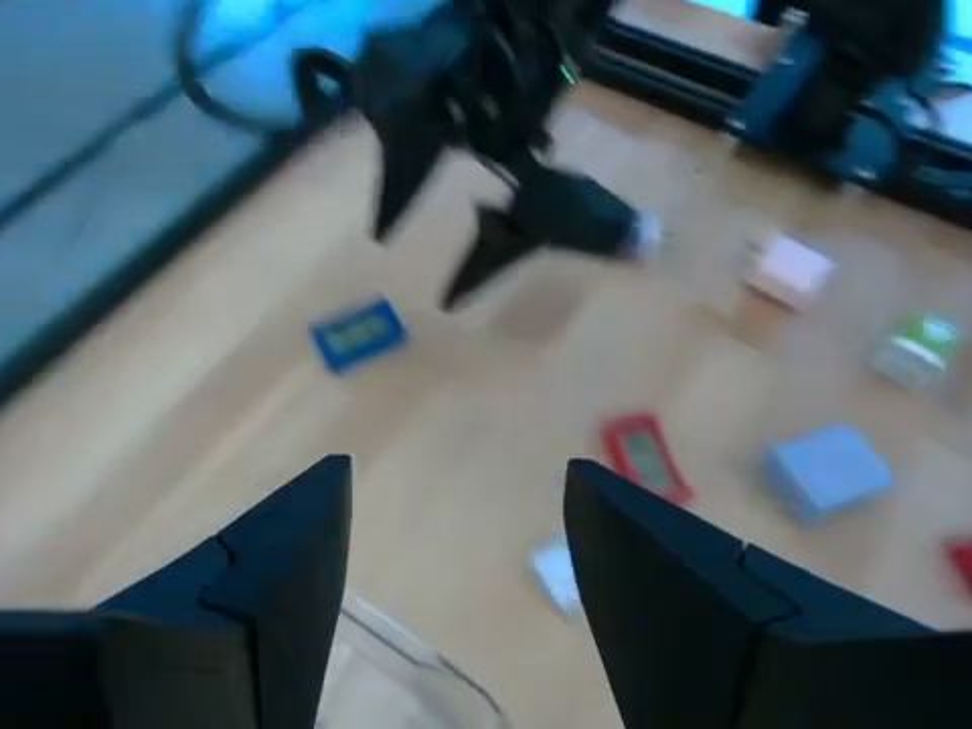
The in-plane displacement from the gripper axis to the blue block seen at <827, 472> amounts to 10in right and 5in down.
